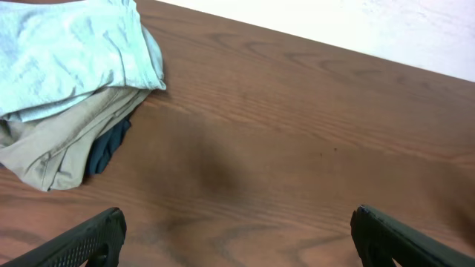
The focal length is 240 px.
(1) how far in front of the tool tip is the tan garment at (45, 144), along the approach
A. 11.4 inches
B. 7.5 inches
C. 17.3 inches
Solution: B
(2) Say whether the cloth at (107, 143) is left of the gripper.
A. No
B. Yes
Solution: B
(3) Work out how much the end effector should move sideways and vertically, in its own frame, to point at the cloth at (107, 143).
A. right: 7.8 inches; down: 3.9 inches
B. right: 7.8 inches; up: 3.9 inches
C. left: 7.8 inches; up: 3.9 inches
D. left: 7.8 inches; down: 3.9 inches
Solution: D
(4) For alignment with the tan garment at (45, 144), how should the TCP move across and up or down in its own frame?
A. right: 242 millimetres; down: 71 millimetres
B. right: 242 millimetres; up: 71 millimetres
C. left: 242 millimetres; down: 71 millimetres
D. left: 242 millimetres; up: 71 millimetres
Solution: C
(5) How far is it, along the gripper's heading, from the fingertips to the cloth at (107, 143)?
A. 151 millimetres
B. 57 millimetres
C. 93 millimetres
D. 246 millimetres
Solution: D
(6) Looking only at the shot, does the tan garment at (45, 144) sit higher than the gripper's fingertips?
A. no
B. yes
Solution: B
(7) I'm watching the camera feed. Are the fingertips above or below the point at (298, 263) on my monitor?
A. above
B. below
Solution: A
